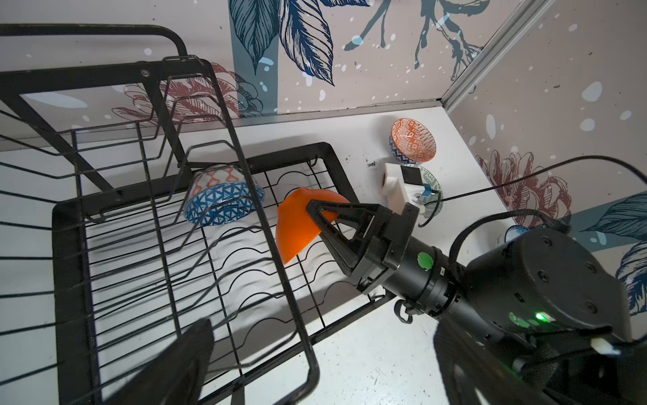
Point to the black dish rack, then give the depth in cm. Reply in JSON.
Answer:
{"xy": [69, 245], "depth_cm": 29.9}

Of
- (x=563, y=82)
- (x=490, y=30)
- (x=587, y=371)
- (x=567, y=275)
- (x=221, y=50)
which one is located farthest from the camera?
(x=490, y=30)

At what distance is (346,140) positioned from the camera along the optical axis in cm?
55.3

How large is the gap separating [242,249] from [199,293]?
0.081 meters

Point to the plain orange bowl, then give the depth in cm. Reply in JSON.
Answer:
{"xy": [297, 228], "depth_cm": 26.1}

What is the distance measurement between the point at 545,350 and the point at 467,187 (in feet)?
1.632

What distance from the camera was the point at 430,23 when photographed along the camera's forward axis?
50.2cm

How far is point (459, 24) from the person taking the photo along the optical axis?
20.82 inches

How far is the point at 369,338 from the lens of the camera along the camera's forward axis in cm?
38.5

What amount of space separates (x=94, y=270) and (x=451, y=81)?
35.67 inches

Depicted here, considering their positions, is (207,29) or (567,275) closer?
(567,275)

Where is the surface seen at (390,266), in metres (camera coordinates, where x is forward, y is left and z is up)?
(0.184, -0.055, -0.052)

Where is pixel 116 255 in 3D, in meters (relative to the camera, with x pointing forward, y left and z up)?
(0.326, 0.296, -0.078)

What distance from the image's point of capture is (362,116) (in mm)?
602

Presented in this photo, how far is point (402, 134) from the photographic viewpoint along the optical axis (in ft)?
1.879

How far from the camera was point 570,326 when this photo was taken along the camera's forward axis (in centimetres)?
13.2

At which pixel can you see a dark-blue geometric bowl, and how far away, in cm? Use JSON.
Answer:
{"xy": [224, 203], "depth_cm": 31.7}

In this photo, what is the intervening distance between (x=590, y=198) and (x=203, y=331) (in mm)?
766

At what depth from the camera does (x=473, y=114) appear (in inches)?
27.50

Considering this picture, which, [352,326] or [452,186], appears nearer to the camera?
[352,326]
